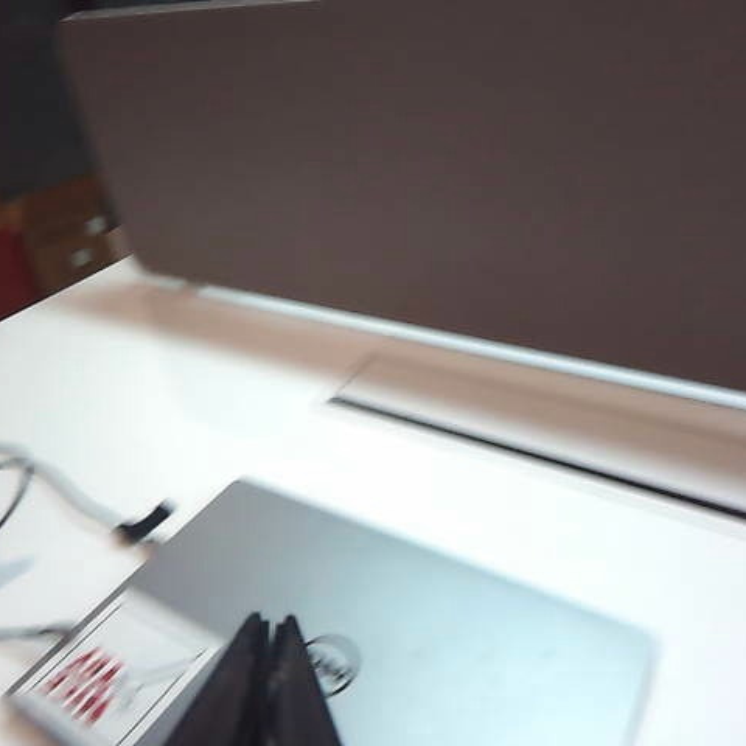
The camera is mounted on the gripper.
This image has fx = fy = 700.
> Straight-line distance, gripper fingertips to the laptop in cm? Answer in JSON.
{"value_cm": 35.3}
